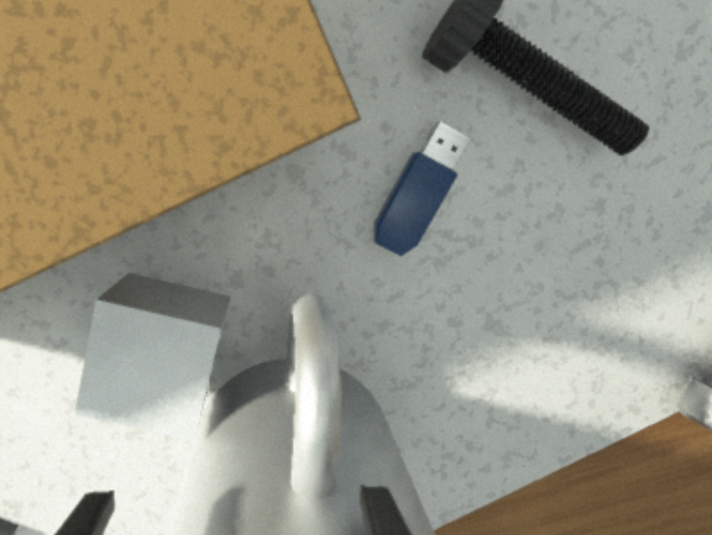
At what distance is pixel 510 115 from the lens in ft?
0.630

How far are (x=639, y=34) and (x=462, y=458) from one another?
16.0cm

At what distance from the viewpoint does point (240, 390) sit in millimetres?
179

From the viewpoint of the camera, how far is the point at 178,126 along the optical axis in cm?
10.5

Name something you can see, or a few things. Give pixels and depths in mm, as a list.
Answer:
- USB stick [419, 190]: 185 mm
- bolt [526, 65]: 170 mm
- block [151, 355]: 153 mm
- mug [272, 516]: 112 mm

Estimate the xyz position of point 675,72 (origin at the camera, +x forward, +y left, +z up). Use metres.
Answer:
(0.198, -0.105, 0.065)

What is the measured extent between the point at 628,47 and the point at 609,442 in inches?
5.63

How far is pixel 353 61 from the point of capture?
180 millimetres

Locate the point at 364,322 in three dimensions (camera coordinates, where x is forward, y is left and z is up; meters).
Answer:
(0.199, -0.002, -0.020)

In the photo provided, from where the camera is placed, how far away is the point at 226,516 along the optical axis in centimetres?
11.7

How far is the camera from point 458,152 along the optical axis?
18.6 centimetres

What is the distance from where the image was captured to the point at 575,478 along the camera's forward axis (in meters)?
0.226

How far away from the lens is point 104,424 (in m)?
0.192
